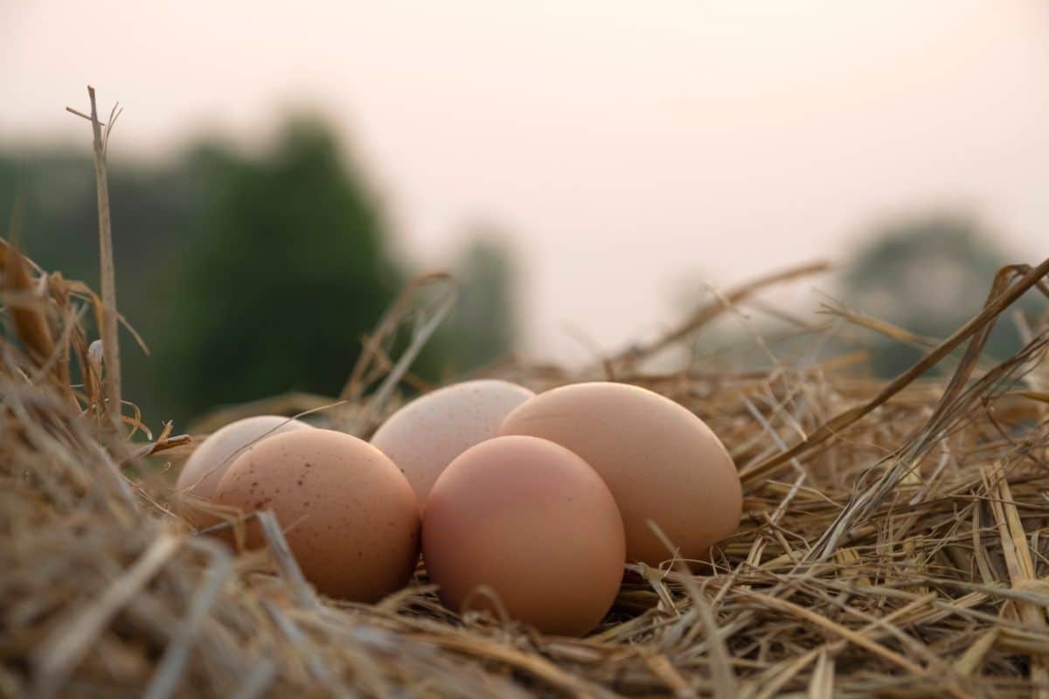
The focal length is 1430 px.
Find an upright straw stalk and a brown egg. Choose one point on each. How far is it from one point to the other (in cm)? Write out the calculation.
Upright straw stalk: at (107, 264), depth ≈ 30.5 cm
Brown egg: at (644, 463), depth ≈ 32.1 cm
Gap in the image plane ≈ 12.4 cm
Depth gap = 32.1 - 30.5 = 1.6 cm
Total distance = √(gap in the image plane² + depth gap²) = √(12.4² + 1.6²) = 12.5 cm
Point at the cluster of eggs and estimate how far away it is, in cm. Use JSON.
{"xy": [484, 497], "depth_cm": 29.3}
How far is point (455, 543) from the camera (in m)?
0.294
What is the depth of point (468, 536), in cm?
29.2
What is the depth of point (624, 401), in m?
0.330
